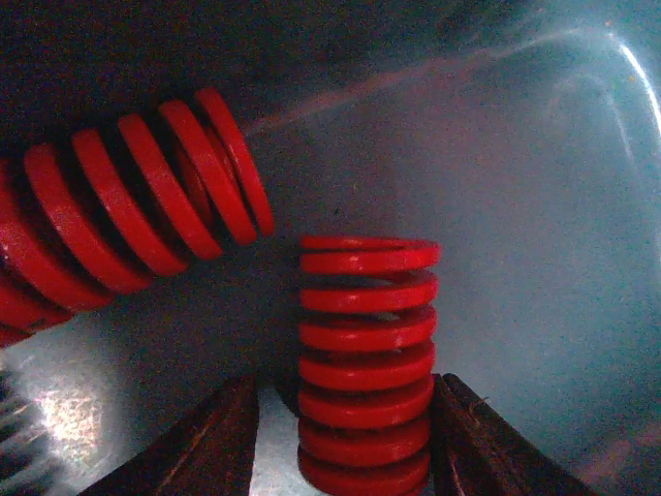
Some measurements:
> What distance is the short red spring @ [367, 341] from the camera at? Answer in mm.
Approximately 75 mm.
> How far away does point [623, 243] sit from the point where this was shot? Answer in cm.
Approximately 12.5 cm.
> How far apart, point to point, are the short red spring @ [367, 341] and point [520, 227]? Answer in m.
Approximately 0.065 m.
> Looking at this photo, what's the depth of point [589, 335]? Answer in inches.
Approximately 4.9 in.
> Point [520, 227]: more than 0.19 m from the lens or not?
No.
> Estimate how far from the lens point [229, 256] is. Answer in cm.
Approximately 9.3 cm.
